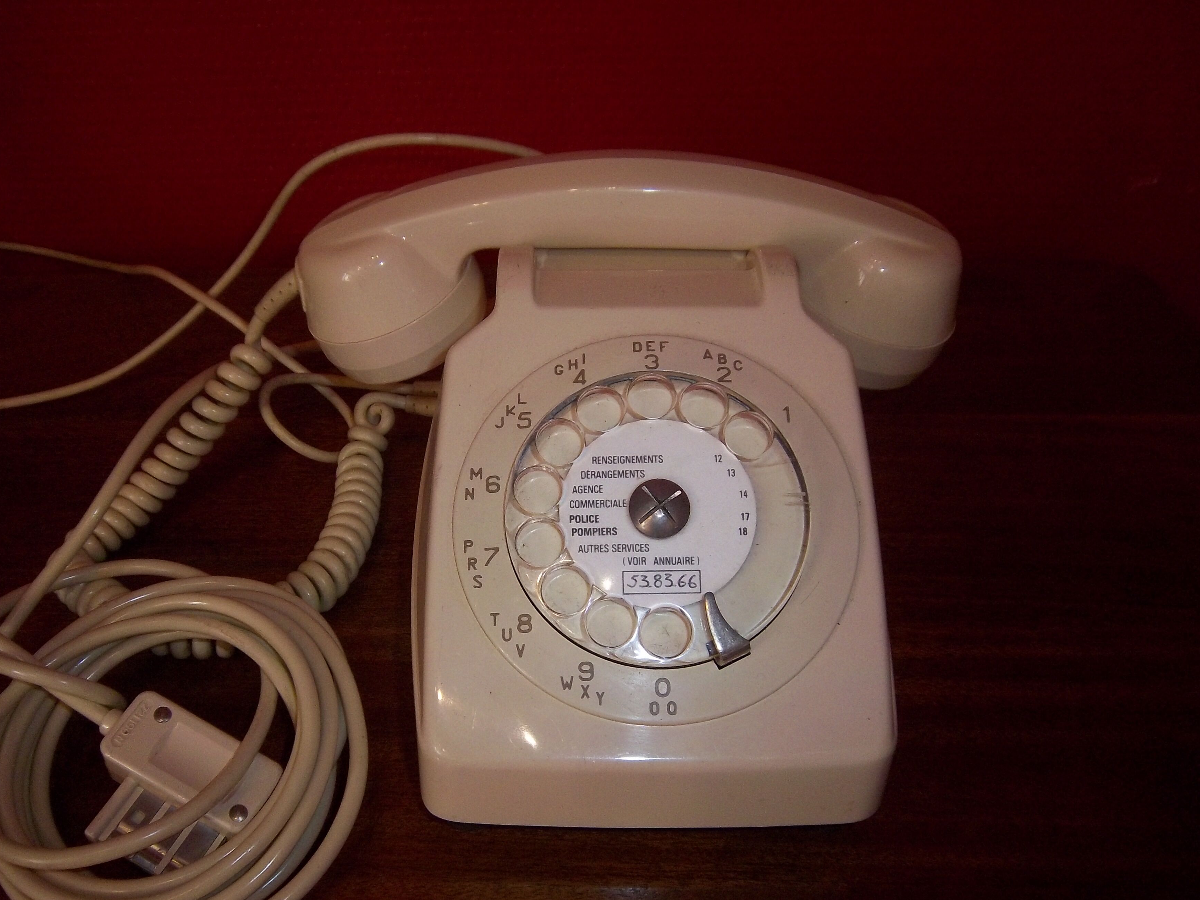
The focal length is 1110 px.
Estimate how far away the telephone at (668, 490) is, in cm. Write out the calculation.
Edge pixels: (626, 154), (626, 825)
Physical span across the line of sight ~ 21.1 cm
Span in the image = 825 - 154 = 671 px
Depth = focal length * physical span / span in the image = 1110 * 21.1 / 671 = 34.9 cm
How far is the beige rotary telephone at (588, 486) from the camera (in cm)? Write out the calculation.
Edge pixels: (626, 151), (626, 825)
Physical span across the line of sight ~ 21.3 cm
Span in the image = 825 - 151 = 674 px
Depth = focal length * physical span / span in the image = 1110 * 21.3 / 674 = 35.1 cm
